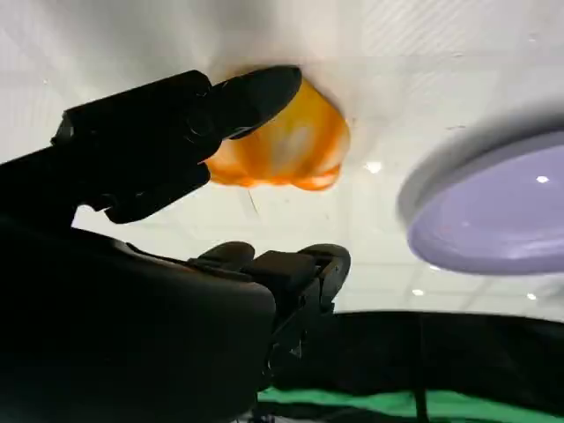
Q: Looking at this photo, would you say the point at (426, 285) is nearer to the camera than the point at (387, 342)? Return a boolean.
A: True
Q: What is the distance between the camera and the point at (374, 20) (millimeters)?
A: 162 millimetres or so.
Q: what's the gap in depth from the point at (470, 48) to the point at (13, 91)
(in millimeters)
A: Estimated 58 millimetres.
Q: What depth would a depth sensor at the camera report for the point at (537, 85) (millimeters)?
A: 182 millimetres.
